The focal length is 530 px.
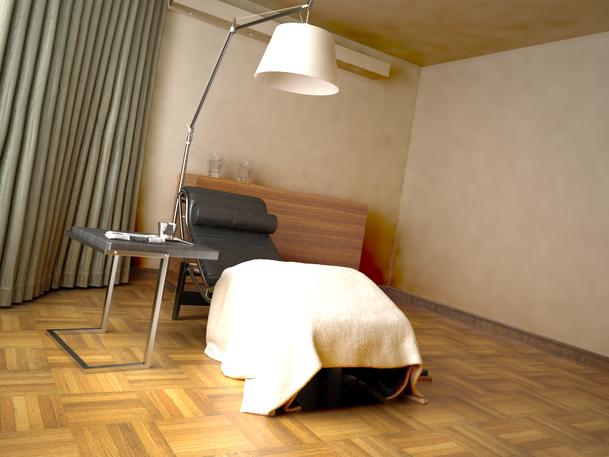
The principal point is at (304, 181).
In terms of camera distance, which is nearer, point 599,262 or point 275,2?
point 599,262

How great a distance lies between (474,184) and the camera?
191 inches

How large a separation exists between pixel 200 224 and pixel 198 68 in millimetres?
1686

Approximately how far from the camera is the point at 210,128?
445 centimetres

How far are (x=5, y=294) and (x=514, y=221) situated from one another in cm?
374

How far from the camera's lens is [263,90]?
15.4 feet

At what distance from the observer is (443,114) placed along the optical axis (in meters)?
5.31

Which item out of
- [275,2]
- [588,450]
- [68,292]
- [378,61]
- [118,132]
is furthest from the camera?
[378,61]

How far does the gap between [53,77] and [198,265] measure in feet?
4.33

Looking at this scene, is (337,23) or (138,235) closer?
(138,235)

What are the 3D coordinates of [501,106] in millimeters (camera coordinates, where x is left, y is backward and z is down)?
(-1774, -4727, -674)

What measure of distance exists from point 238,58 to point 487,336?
3.09 metres

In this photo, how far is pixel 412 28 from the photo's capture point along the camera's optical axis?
4609 millimetres

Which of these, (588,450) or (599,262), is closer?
(588,450)

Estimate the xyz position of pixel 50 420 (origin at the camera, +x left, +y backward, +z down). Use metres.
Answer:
(0.79, -1.64, 0.75)

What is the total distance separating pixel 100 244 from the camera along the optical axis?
2.19 meters

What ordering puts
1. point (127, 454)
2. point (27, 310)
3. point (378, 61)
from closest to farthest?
point (127, 454), point (27, 310), point (378, 61)

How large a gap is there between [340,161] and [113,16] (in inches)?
99.9

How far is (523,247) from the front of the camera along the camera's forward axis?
14.2 ft

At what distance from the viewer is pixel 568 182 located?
13.4 ft

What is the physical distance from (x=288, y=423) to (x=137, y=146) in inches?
99.2

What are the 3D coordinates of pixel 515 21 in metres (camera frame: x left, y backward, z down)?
(-1.65, -4.11, -1.25)

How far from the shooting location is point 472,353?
349cm
